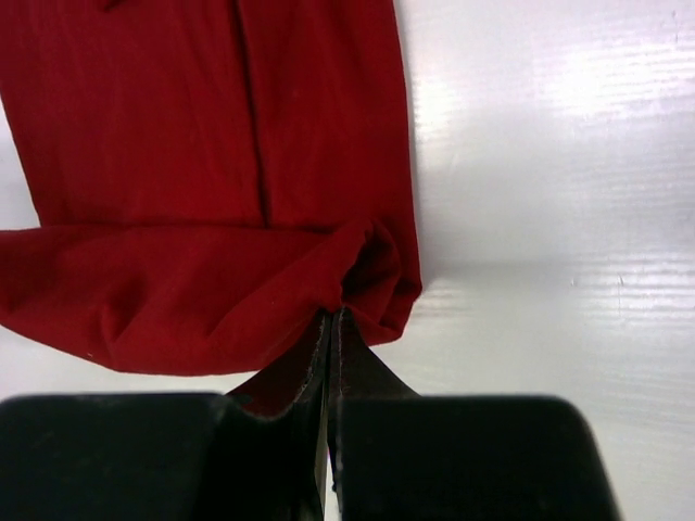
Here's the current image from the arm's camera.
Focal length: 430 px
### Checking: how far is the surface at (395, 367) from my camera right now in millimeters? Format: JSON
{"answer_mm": 221}

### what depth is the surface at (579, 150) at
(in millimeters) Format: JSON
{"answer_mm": 166}

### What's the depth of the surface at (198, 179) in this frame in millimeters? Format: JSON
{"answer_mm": 225}

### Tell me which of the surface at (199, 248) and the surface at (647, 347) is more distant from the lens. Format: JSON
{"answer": "surface at (199, 248)"}

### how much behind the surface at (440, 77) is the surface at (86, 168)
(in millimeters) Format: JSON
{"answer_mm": 73}

